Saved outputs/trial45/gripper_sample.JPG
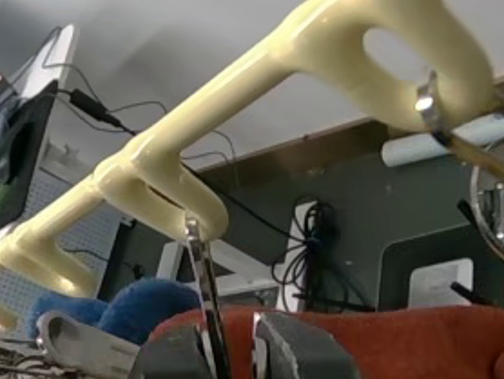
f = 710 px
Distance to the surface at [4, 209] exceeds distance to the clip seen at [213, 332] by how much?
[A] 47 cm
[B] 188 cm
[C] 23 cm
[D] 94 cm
D
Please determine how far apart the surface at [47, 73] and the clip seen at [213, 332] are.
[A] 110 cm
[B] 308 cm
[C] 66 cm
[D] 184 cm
A
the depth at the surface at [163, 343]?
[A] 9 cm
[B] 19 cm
A
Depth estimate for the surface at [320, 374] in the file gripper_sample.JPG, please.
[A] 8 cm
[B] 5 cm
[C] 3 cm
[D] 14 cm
A
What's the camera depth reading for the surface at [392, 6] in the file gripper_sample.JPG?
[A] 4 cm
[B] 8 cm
B
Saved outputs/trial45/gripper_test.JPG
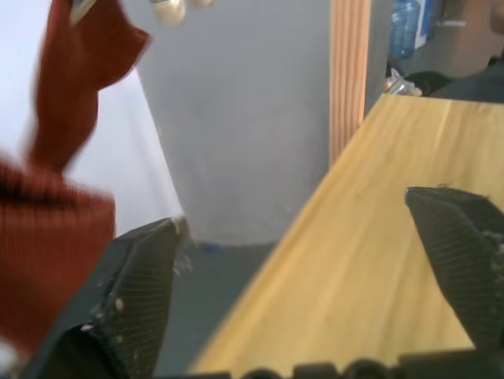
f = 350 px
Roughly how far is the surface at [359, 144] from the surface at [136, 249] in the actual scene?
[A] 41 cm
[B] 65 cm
A
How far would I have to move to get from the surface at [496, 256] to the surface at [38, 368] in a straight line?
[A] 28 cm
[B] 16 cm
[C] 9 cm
C
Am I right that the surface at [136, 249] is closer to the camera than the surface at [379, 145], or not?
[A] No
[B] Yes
B
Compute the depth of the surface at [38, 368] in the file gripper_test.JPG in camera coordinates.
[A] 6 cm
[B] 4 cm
A
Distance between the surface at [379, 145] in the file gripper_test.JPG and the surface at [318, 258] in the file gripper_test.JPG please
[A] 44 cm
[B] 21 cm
B
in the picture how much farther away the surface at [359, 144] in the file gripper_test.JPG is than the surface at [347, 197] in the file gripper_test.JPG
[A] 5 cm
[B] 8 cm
B
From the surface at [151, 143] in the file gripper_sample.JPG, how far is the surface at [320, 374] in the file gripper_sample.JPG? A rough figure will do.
4 cm
